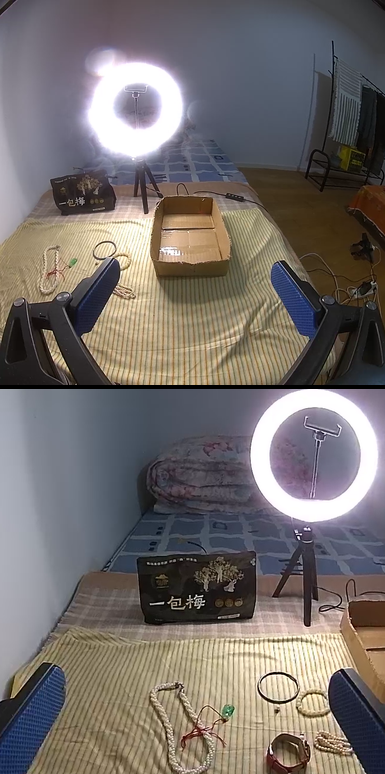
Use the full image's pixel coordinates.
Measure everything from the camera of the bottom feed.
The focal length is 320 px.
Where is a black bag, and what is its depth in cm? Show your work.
Location: (197, 595)
Endpoints: (138, 590), (255, 586)
Apparent span = √((255 - 138)² + (590 - 586)²) = 117 px
Actual span ≈ 23.9 cm
Distance = focal length · actual span / apparent span = 320 · 23.9 / 117 = 65.4 cm
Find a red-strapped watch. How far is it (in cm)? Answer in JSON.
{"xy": [288, 753], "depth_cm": 38.2}
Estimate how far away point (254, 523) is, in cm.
127.5
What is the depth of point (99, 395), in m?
0.818
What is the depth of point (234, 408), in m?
1.587
